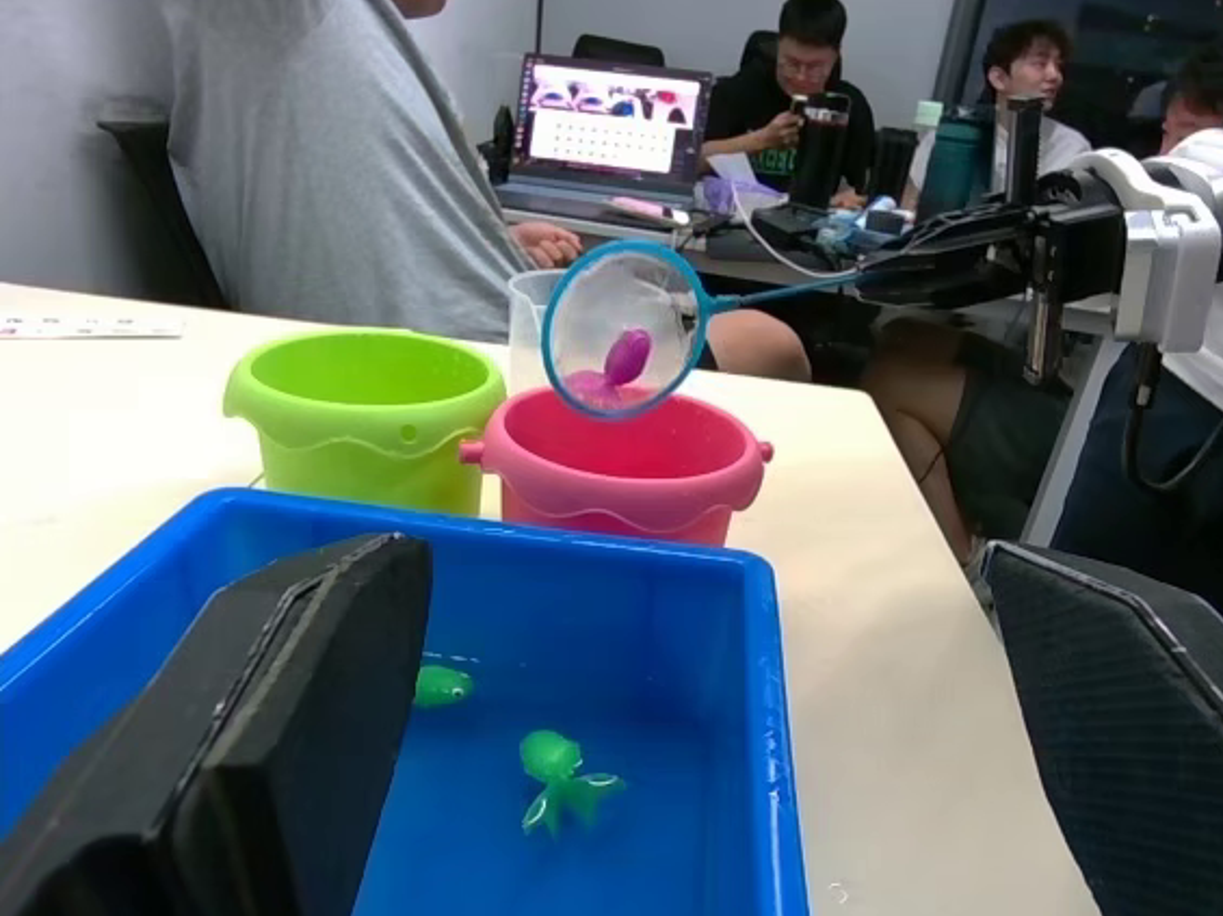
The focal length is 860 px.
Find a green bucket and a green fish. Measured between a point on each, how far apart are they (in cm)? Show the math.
Green bucket: pixel (362, 416), depth ≈ 33.9 cm
Green fish: pixel (550, 756), depth ≈ 27.5 cm
Difference in the image plane ≈ 14.4 cm
Depth difference = 33.9 - 27.5 = 6.4 cm
Total distance = √(difference in the image plane² + depth difference²) = √(14.4² + 6.4²) = 15.8 cm
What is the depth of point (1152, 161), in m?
0.38
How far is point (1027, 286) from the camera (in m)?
0.40
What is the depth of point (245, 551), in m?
0.30
